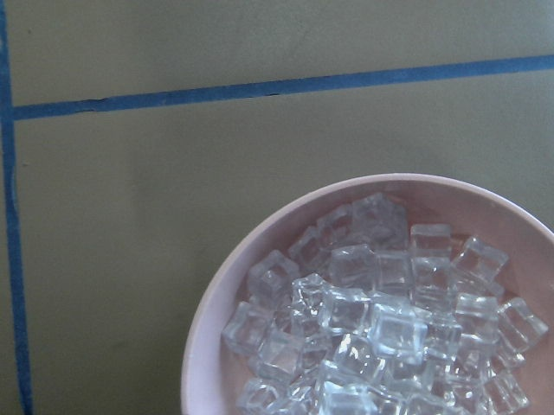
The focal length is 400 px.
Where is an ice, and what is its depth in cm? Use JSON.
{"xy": [245, 330], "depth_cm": 23.2}
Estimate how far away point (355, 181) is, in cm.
18.5
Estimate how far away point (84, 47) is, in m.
0.287
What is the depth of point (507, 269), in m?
0.227
